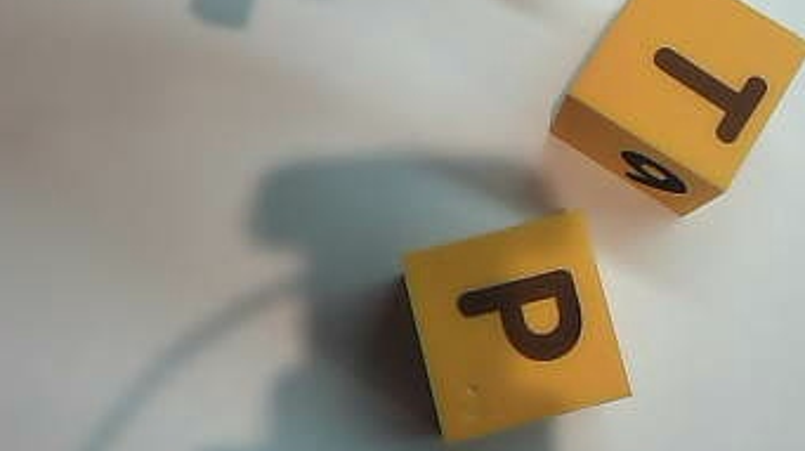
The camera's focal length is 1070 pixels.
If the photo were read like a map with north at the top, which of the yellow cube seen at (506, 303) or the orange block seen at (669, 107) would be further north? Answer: the orange block
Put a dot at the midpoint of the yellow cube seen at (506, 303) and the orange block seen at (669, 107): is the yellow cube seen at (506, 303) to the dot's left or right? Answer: left
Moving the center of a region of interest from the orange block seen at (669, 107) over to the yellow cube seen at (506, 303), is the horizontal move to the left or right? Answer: left
